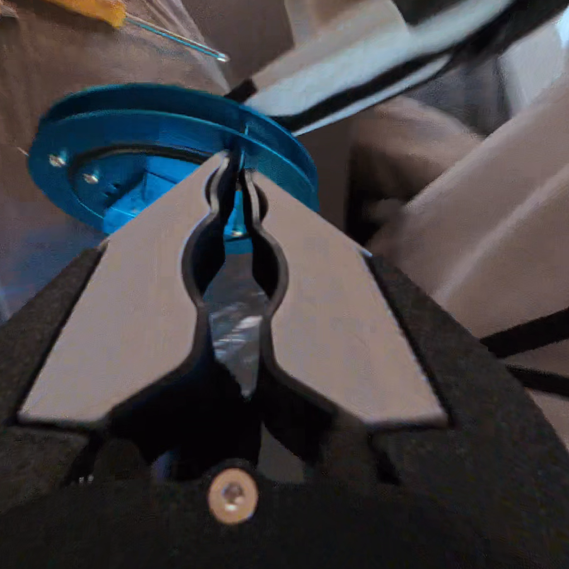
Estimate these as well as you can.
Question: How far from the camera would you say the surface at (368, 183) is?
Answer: In this image, the depth of the surface at (368, 183) is roughly 52.2cm.

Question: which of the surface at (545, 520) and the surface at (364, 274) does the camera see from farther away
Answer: As for the surface at (545, 520) and the surface at (364, 274), the farther away is the surface at (364, 274).

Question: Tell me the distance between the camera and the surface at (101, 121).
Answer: Along the camera's viewing axis, the surface at (101, 121) is 12.6cm out.

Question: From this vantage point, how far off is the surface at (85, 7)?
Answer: As far as I can tell, the surface at (85, 7) is 24.5cm from the camera.

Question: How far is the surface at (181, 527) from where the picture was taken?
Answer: From the lens, the surface at (181, 527) is about 5.4cm away.

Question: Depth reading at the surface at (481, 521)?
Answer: Relative to the camera, the surface at (481, 521) sits at a depth of 6.1cm.

